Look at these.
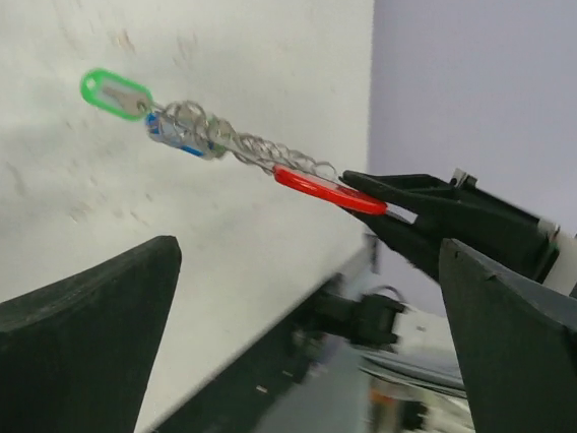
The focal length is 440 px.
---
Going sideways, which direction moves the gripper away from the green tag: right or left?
Right

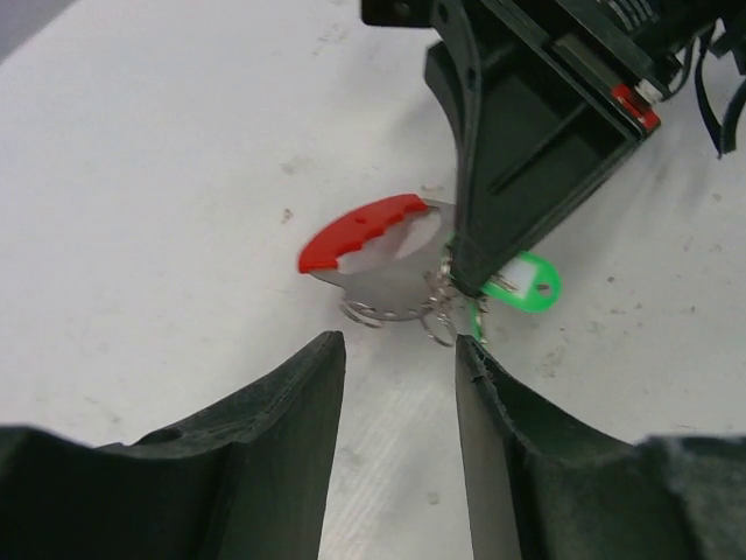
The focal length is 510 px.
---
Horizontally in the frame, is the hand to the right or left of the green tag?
Left

